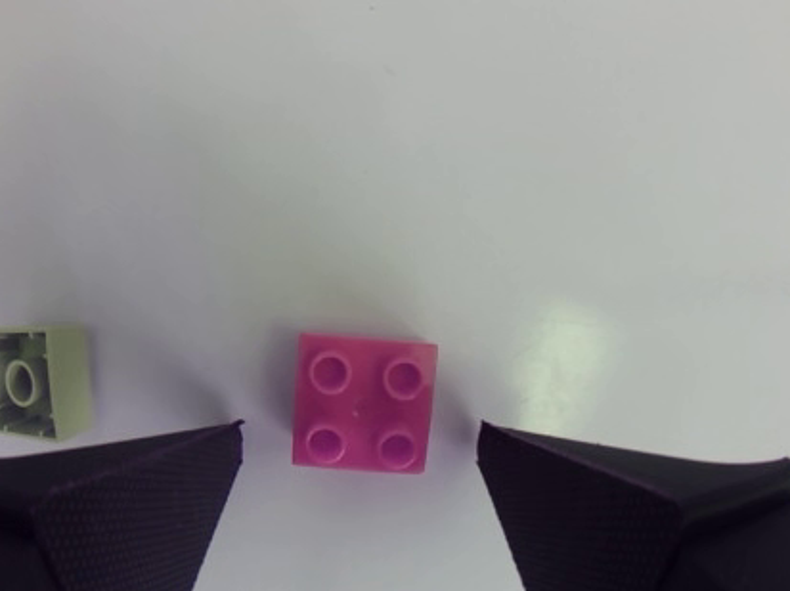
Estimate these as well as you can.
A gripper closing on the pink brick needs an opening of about 31 mm.
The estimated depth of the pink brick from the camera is 97 mm.
